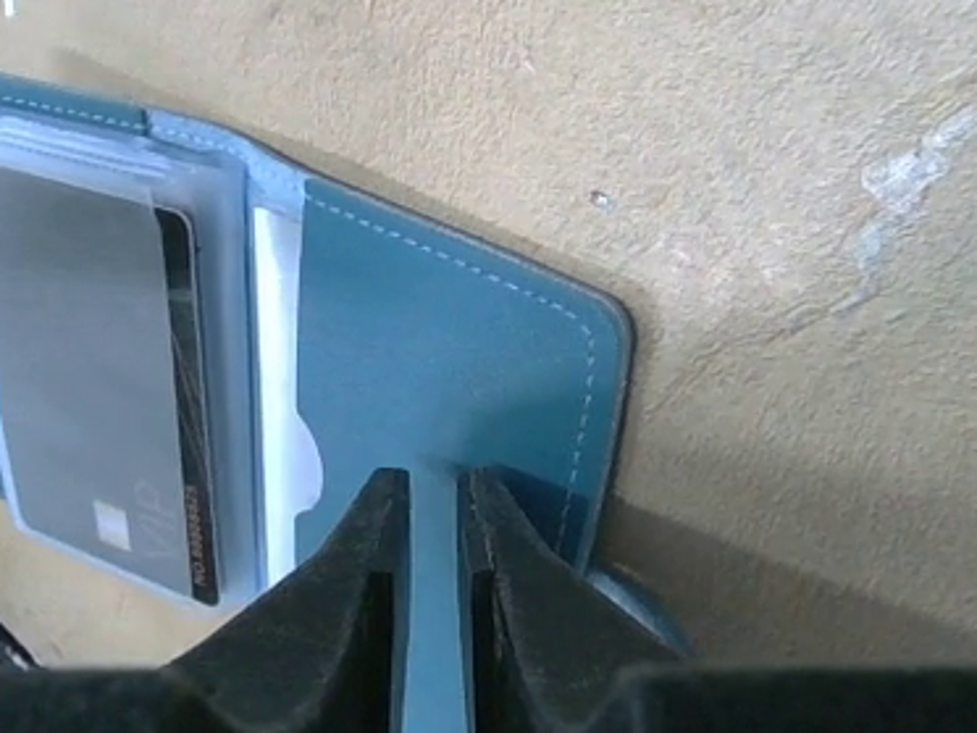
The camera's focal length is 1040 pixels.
- TCP advance needed to reach the dark grey-black plastic card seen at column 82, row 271: 0.049 m
- TCP lateral offset to the dark grey-black plastic card: 0.063 m left
